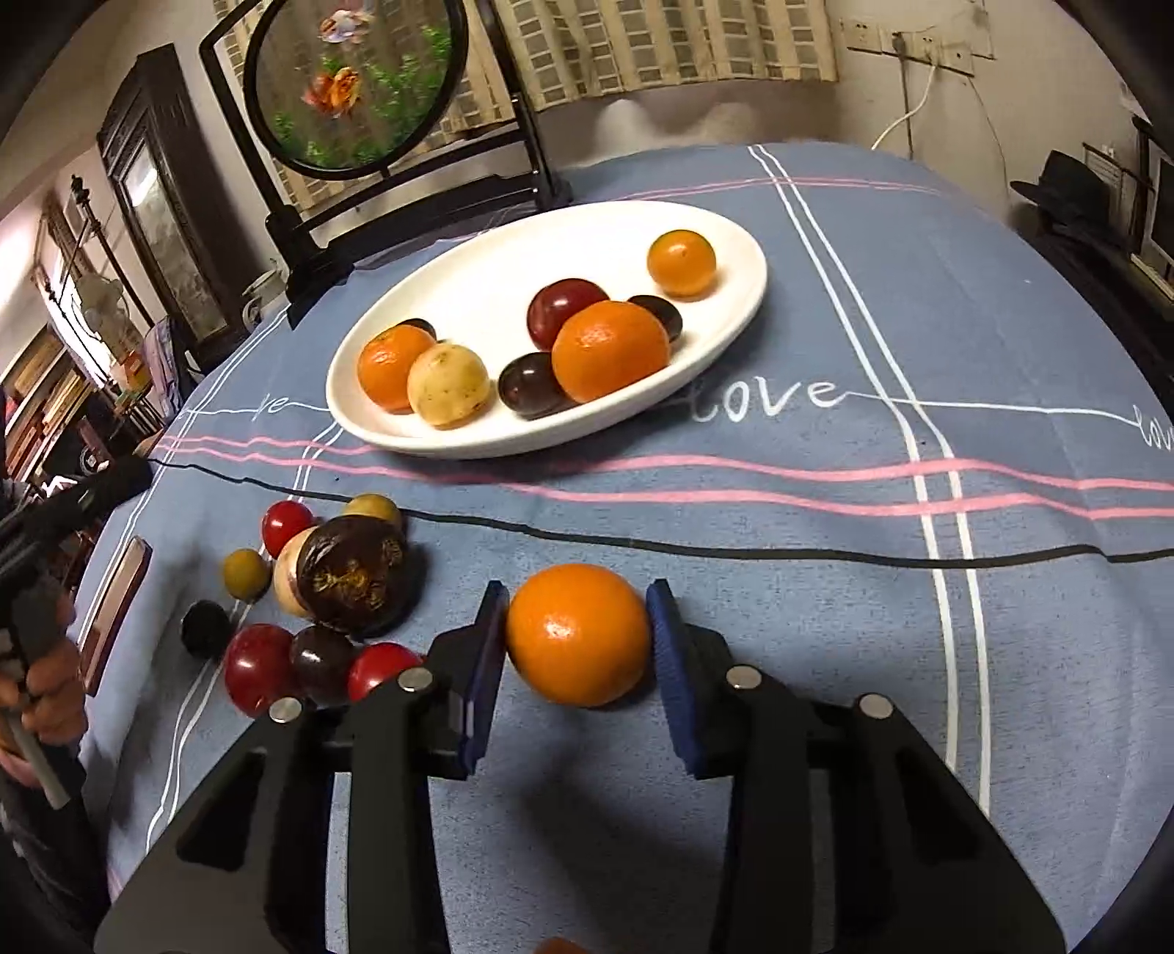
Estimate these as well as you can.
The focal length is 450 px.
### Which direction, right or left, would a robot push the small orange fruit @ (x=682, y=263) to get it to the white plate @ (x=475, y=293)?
Left.

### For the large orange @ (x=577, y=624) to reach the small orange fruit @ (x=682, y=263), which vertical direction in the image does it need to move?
Up.

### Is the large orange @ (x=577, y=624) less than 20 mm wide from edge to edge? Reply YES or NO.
NO.

